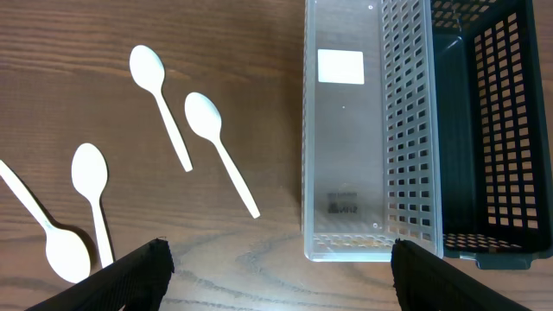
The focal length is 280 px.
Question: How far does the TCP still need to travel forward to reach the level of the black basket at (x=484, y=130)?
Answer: roughly 25.9 cm

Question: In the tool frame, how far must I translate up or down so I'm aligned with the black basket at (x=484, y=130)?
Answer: 5.3 cm down

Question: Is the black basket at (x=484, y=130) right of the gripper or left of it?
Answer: right

